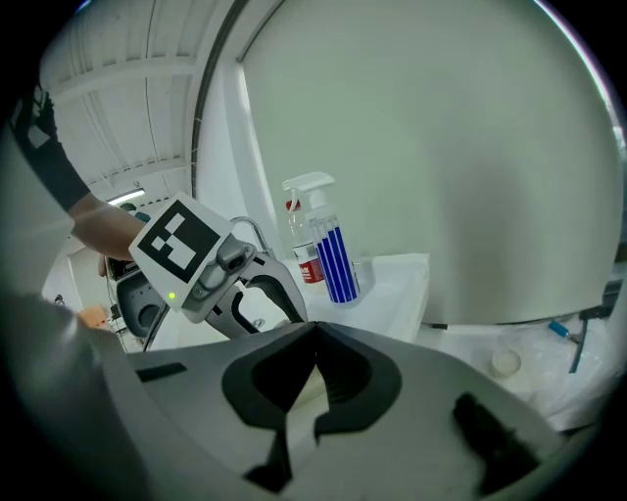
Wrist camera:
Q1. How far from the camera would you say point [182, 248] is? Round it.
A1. Its depth is about 10 cm.

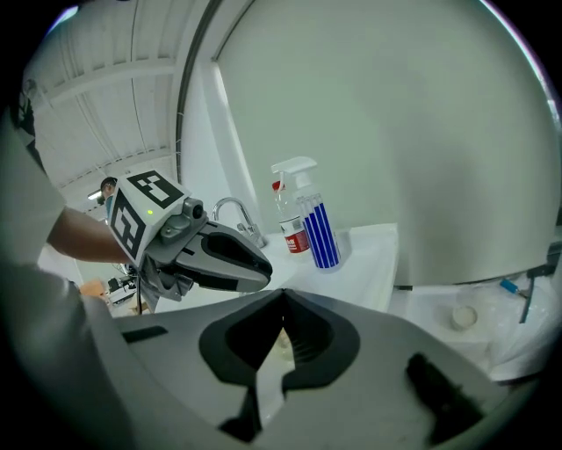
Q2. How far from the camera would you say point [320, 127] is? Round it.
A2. Its depth is about 45 cm.

